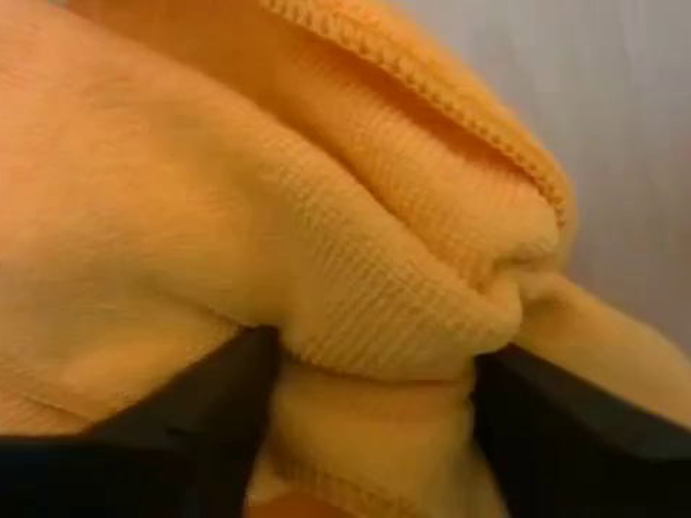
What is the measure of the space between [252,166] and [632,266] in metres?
0.084

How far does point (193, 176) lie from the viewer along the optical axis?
0.095 meters

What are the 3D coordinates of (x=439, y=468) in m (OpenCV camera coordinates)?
(0.019, 0.043, 0.096)

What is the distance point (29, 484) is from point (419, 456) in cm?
7.5

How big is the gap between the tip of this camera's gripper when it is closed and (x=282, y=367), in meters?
0.022

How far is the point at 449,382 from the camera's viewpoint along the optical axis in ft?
0.319

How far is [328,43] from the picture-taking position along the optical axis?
91 millimetres

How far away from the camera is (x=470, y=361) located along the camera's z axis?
3.73 inches

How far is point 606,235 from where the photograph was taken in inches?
4.00

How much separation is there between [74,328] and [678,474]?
0.350 feet

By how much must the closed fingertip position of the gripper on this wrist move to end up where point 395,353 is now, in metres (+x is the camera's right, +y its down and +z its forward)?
(0.003, -0.001, -0.019)

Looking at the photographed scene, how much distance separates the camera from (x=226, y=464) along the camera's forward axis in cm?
7.0

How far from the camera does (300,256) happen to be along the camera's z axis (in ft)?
0.303

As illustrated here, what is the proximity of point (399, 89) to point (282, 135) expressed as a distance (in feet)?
0.080

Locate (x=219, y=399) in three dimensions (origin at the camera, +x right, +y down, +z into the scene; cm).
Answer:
(-1.8, 2.1, 6.7)

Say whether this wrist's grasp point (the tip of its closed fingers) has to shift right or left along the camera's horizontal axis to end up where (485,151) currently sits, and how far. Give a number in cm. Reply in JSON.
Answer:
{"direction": "right", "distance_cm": 2.1}

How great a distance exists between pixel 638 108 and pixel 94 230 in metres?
0.112

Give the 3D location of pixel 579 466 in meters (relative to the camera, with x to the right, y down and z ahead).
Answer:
(0.032, 0.029, 0.065)

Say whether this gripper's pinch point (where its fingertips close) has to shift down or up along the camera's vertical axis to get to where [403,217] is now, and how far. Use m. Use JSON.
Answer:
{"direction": "up", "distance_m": 0.027}

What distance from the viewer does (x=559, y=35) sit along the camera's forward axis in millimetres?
92

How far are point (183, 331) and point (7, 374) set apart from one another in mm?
41

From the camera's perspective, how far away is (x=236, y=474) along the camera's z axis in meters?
0.076
